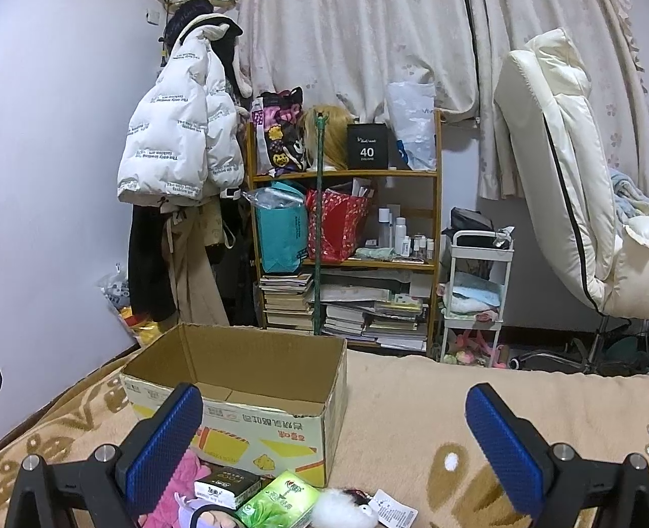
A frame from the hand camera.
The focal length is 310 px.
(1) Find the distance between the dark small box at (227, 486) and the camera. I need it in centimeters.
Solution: Approximately 23.1 cm.
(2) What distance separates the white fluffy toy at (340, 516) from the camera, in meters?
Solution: The white fluffy toy at (340, 516) sits about 0.199 m away.
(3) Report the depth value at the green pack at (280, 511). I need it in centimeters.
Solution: Depth: 21.1 cm.
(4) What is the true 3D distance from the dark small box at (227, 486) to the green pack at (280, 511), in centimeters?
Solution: Around 5.8 cm.
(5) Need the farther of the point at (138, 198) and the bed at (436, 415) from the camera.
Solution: The point at (138, 198) is further away.
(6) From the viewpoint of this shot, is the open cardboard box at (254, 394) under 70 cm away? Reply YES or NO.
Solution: YES.
